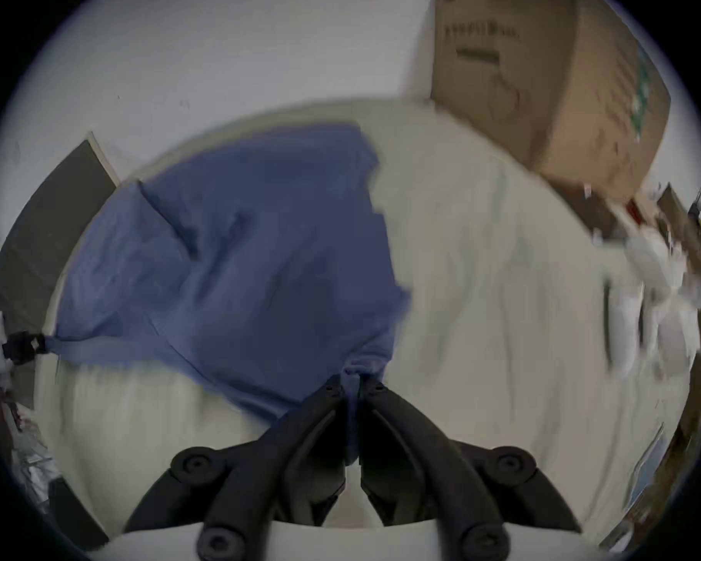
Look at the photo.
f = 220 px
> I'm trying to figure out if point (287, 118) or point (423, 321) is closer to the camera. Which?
Point (423, 321).
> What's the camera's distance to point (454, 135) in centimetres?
32.3 centimeters.
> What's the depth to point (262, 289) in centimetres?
15.5 centimeters.
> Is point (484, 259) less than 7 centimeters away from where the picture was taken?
No.
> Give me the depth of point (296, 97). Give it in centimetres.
58.9 centimeters.
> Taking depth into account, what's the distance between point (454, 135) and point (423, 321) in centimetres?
38.4 centimeters.
